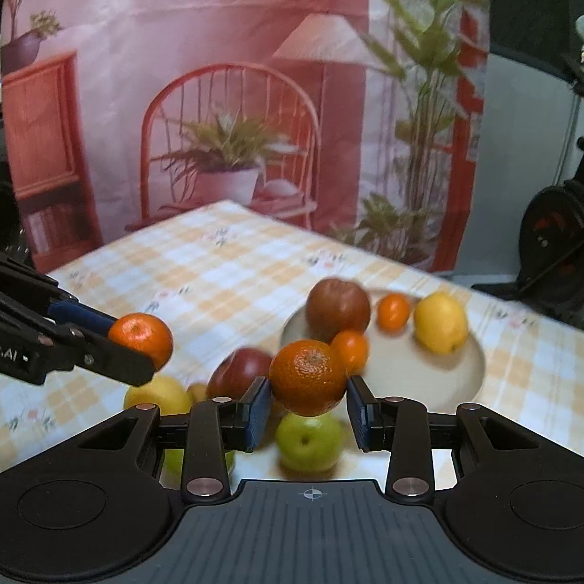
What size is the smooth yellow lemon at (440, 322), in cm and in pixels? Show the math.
True size ≈ 6.2 cm
Edges: (439, 291), (442, 354)
Size in pixels = sqrt((442 - 439)^2 + (354 - 291)^2) = 63 px
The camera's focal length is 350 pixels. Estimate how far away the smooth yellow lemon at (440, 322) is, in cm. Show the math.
Depth = focal length * true size / size in pixels = 350 * 6.2 / 63 = 34.4 cm
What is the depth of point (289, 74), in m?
0.650
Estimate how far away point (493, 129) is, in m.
1.124
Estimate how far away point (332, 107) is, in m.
0.724
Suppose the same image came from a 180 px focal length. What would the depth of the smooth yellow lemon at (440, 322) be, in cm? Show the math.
Depth = focal length * true size / size in pixels = 180 * 6.2 / 63 = 17.7 cm
